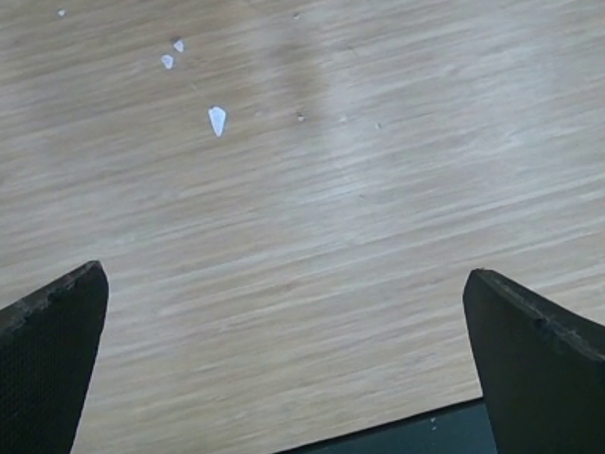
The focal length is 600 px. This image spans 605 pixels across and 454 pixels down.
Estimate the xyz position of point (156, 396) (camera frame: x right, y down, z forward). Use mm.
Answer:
(-92, 107, 386)

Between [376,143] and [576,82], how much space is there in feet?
0.405

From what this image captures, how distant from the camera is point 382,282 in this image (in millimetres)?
375

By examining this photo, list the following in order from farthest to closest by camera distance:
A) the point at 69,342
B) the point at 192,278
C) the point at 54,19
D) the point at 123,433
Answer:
the point at 123,433 → the point at 192,278 → the point at 54,19 → the point at 69,342

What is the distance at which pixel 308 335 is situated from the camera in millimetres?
382

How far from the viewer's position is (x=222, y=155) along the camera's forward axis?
13.49 inches

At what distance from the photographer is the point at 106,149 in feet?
1.103

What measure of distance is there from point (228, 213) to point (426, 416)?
0.193 metres

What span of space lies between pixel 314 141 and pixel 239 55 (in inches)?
2.50

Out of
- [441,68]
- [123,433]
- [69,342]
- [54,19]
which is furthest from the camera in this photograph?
[123,433]

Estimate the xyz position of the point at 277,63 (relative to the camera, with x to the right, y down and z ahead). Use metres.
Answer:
(-0.014, -0.090, 0.329)

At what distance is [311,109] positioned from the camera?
1.111ft

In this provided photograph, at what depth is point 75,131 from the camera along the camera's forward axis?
33.1 cm

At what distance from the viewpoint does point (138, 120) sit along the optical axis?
1.091ft

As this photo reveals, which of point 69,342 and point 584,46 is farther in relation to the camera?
point 584,46

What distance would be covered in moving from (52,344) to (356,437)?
12.85 inches

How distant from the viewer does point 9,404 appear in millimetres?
98

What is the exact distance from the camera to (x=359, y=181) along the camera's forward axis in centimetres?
35.4

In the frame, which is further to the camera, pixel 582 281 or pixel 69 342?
pixel 582 281

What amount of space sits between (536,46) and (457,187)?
0.092 metres

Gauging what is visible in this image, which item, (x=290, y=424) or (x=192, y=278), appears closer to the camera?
(x=192, y=278)

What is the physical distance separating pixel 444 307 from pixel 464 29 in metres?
0.170

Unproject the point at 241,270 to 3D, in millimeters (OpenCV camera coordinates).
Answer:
(-37, 26, 365)
